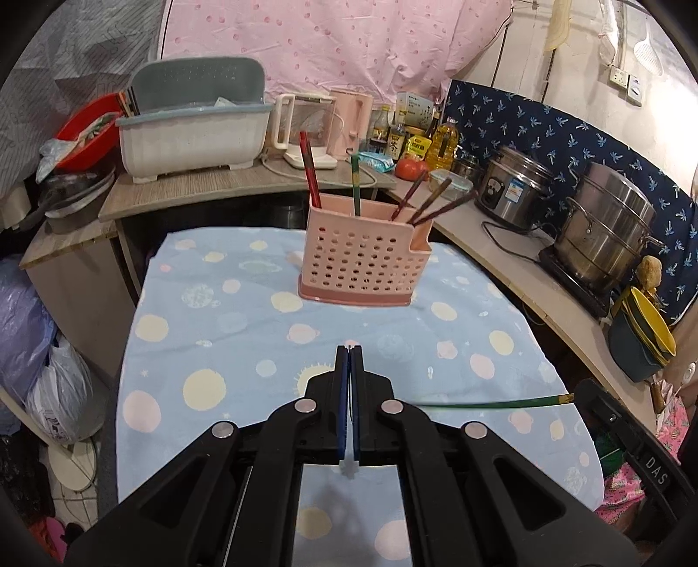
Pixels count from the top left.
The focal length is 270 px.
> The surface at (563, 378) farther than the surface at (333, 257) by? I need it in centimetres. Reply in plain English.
Something like 15.8 centimeters.
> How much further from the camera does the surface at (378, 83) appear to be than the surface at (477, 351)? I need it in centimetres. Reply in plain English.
Just about 52.6 centimeters.
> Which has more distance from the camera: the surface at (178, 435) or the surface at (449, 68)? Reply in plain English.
The surface at (449, 68) is farther.
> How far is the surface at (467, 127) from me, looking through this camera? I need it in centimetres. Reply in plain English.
I'd say 107.2 centimeters.
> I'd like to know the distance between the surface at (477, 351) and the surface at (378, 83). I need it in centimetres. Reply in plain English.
Roughly 109.9 centimeters in a straight line.
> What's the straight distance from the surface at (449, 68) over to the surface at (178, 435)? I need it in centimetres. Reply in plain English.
The distance is about 155.7 centimeters.
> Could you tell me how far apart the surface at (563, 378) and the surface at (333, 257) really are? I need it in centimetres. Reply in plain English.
Best guess: 68.7 centimeters.
